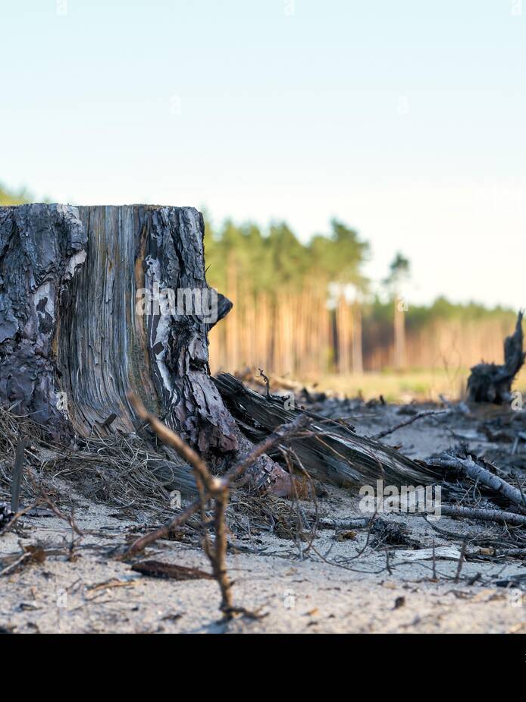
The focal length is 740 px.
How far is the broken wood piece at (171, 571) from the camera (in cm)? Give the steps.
Edge pixels: (132, 564), (212, 578)
True size ~ 34.2 cm
Size in the image = sqrt((212 - 132)**2 + (578 - 564)**2) = 81 px
Distance from the camera = focal length * true size / size in the image = 740 * 34.2 / 81 = 312.4 cm
